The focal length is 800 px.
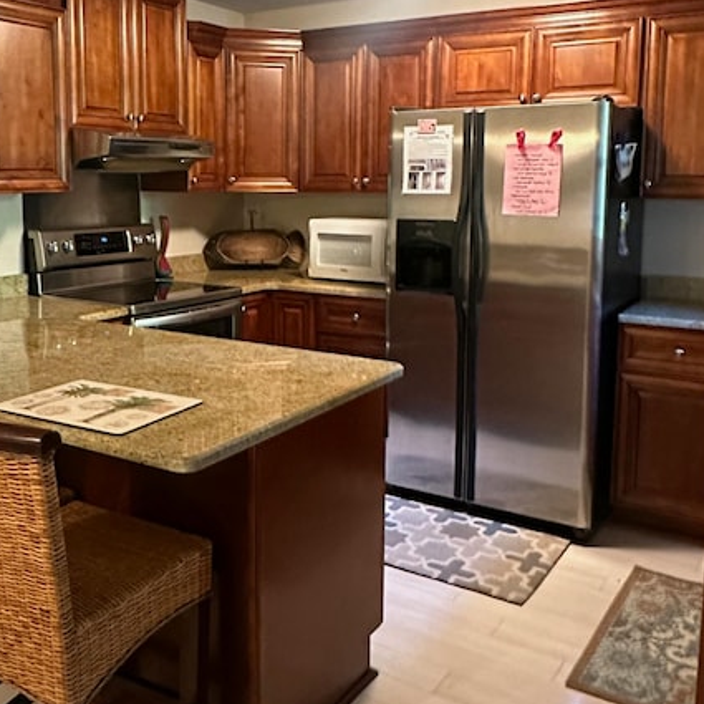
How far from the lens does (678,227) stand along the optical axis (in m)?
3.64

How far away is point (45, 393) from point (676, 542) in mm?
2606

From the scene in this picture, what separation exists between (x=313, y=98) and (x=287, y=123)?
0.20m

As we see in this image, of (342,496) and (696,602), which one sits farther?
(696,602)

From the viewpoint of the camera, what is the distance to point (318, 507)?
205 cm

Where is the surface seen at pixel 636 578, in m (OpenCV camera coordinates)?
(1.06, 0.84, 3.03)

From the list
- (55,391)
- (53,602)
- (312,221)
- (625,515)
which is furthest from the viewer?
(312,221)

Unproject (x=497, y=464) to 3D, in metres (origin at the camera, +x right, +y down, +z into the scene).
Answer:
(0.63, 0.48, 3.47)

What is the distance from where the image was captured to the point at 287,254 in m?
4.66

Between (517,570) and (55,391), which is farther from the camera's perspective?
(517,570)

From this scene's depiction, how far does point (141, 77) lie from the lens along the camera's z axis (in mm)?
3565

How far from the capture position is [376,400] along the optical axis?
2231 mm

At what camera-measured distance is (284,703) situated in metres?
2.02

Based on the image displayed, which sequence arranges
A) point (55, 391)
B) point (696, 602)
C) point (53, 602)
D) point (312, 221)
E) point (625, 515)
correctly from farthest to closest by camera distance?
1. point (312, 221)
2. point (625, 515)
3. point (696, 602)
4. point (55, 391)
5. point (53, 602)

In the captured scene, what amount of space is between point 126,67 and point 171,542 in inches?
96.7

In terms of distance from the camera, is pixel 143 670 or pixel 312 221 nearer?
pixel 143 670

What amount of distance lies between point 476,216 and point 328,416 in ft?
5.14

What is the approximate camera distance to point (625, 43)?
334cm

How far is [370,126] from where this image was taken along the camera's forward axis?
13.2ft

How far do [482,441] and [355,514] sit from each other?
1395mm

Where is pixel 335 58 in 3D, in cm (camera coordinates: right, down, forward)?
(-9, -153, 407)

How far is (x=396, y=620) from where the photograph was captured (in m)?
2.72

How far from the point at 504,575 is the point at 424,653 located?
0.60m
